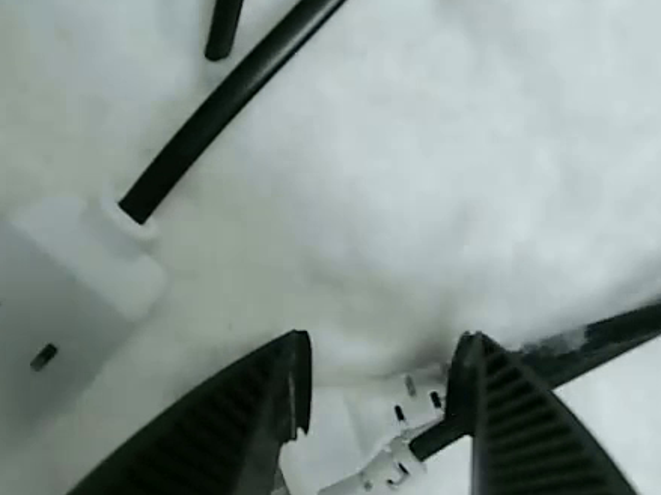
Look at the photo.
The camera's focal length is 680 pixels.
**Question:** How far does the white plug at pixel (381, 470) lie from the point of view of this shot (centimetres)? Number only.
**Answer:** 14.1

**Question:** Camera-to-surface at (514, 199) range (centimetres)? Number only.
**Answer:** 11.9

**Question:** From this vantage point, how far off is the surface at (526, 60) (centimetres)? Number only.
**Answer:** 11.1

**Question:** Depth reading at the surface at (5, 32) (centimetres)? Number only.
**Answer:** 12.1

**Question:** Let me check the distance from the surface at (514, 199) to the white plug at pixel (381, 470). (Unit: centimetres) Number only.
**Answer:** 6.3

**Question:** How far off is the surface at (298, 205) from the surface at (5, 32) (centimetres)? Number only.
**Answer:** 5.9

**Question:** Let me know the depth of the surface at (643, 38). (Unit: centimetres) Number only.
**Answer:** 10.8

